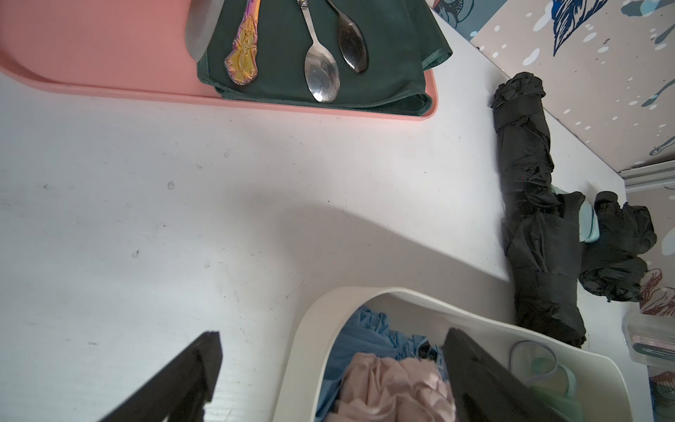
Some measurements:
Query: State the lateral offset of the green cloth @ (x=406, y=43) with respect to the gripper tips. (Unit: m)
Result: Right by 0.086 metres
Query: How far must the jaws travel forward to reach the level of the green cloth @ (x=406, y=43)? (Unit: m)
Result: 0.265 metres
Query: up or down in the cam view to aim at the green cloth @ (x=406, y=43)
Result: Up
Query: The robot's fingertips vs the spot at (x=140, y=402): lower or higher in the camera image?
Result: Higher
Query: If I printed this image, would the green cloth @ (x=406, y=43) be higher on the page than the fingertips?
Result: Yes
